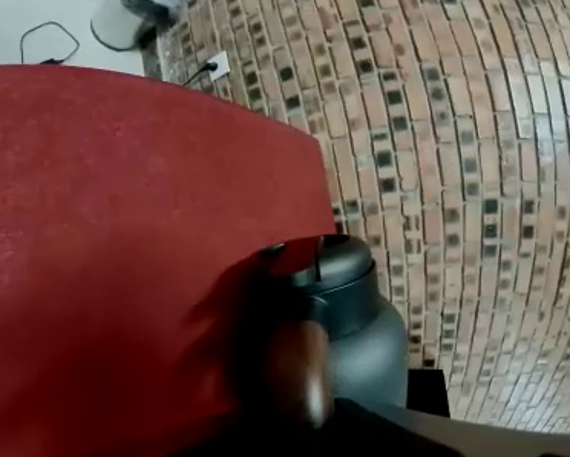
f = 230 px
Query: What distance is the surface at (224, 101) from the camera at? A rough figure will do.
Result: About 0.22 m from the camera.
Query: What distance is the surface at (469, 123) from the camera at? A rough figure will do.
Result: About 0.52 m from the camera.
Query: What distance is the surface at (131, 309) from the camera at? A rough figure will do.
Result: About 0.11 m from the camera.
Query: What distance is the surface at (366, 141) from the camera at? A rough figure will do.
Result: About 0.66 m from the camera.
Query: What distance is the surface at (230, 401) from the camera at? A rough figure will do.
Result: About 0.16 m from the camera.
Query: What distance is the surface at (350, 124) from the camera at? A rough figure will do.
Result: About 0.67 m from the camera.
